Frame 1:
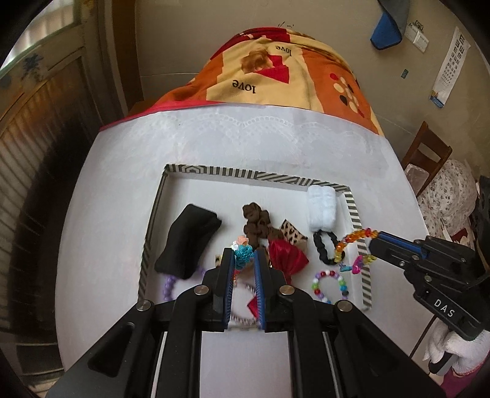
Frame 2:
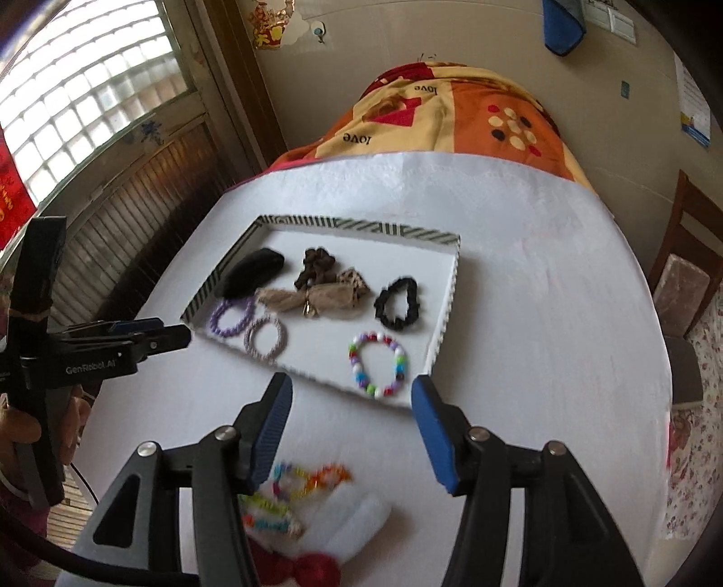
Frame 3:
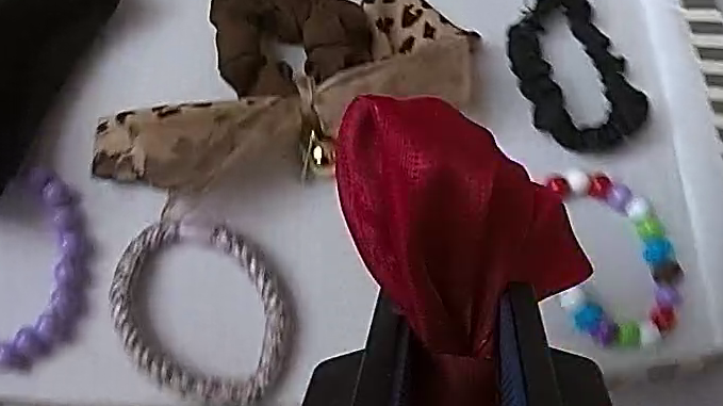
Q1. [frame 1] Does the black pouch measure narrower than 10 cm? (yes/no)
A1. yes

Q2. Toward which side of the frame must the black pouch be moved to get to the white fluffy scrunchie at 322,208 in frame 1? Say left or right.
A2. right

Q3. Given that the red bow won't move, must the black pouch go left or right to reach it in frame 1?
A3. right

